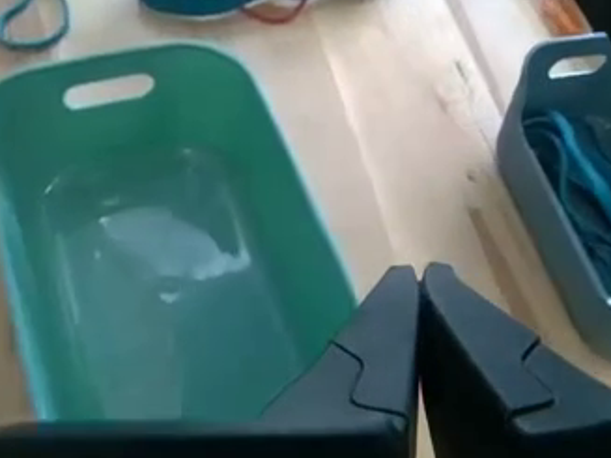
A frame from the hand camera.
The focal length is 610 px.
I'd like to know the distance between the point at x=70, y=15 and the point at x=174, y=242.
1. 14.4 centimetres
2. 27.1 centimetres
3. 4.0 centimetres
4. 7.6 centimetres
1. 14.4 centimetres
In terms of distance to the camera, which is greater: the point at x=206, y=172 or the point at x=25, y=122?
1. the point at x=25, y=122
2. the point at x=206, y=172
2. the point at x=206, y=172
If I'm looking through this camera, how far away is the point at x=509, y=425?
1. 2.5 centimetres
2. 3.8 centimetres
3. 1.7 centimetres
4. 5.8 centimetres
4. 5.8 centimetres
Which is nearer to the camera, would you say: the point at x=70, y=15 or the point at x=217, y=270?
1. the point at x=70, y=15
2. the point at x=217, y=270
2. the point at x=217, y=270
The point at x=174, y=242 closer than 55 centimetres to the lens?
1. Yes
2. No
1. Yes
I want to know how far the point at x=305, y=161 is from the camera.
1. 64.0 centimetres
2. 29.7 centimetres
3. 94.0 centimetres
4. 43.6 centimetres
2. 29.7 centimetres
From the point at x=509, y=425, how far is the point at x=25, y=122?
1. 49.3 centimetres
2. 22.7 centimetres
2. 22.7 centimetres
